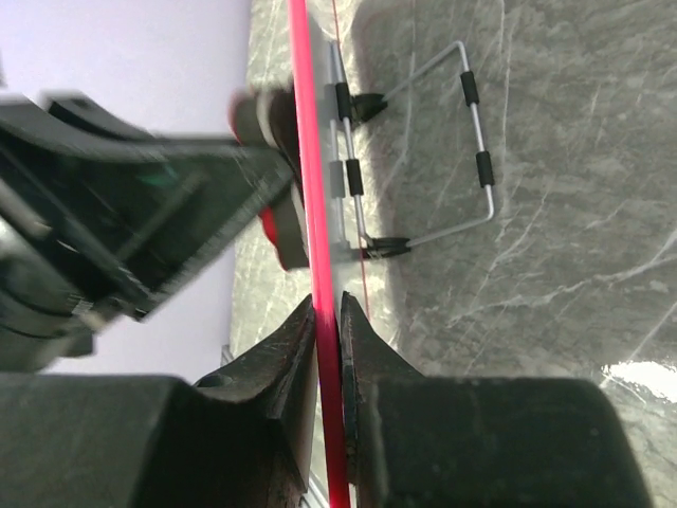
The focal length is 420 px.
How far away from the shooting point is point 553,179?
0.908ft

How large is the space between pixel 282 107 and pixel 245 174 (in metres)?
0.027

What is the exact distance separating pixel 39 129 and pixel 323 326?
0.134 meters

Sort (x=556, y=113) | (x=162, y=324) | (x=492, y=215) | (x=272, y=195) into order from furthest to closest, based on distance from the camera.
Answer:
(x=162, y=324), (x=492, y=215), (x=556, y=113), (x=272, y=195)

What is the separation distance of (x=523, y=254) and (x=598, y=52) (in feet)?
0.442

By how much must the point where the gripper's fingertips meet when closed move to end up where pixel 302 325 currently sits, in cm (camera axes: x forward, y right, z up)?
(-4.0, -0.6, -0.1)

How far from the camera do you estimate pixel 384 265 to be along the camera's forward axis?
1.410 ft

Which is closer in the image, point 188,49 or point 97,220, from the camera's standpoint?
point 97,220

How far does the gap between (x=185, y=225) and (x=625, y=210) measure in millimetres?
239

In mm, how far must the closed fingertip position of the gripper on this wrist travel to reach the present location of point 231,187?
56

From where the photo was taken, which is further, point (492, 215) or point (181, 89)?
point (181, 89)

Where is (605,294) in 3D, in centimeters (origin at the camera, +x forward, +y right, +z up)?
(25.1, 15.7, -2.6)

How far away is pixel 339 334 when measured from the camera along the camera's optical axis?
102 millimetres

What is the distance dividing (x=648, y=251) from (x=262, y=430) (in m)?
0.257

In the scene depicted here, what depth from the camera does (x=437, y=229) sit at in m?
0.367

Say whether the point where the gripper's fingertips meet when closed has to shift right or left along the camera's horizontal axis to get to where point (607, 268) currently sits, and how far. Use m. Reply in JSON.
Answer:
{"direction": "right", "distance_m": 0.163}

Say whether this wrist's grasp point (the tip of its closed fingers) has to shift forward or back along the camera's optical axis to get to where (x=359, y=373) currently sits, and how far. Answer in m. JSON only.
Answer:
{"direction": "back", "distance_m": 0.070}

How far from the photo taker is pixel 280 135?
0.478 feet

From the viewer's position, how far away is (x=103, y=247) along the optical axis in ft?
0.528

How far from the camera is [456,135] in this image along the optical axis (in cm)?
34.6

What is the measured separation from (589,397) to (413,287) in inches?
14.34

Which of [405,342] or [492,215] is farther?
[405,342]

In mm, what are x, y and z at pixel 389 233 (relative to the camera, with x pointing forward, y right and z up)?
(423, 43, 19)

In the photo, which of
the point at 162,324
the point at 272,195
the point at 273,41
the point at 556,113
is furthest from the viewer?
the point at 162,324

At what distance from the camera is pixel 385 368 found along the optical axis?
8.1 centimetres

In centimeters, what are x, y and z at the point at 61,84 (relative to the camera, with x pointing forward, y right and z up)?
(64.4, -44.6, 26.2)

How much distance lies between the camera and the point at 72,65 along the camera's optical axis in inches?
25.39
